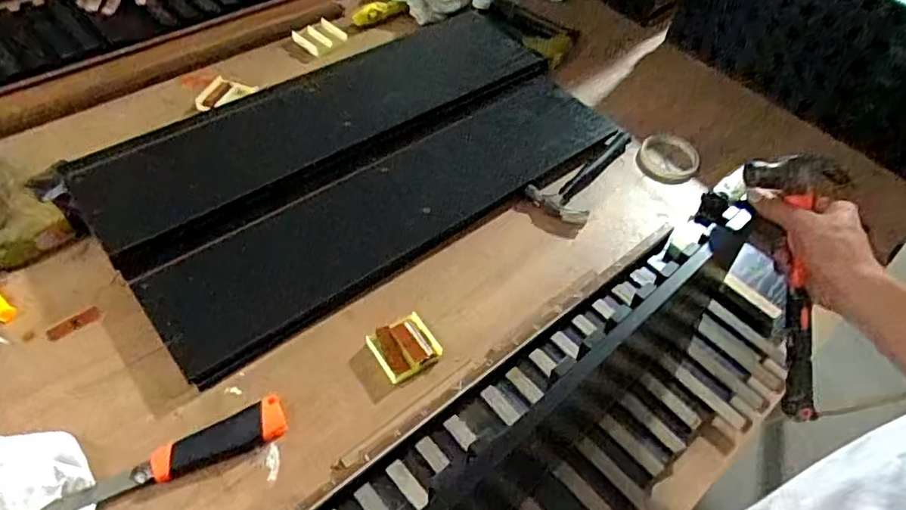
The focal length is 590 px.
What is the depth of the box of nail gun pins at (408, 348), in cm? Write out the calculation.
Opposite edges: (378, 365), (431, 331)
Physical size ≈ 7.1 cm
Size in the image = sqrt((431 - 378)^2 + (365 - 331)^2) = 63 px
Distance from the camera = focal length * physical size / size in the image = 590 * 7.1 / 63 = 66.5 cm
